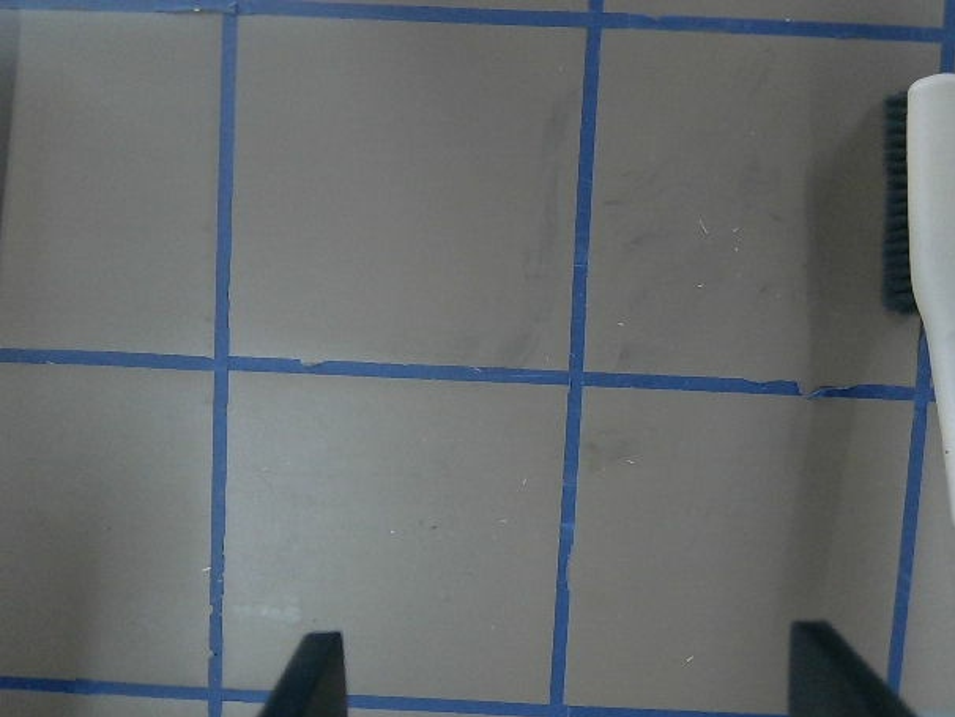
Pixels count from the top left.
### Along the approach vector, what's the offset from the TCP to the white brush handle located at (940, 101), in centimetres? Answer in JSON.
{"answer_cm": 30.2}

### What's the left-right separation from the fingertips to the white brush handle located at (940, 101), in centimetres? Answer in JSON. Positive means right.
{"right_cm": 24.5}

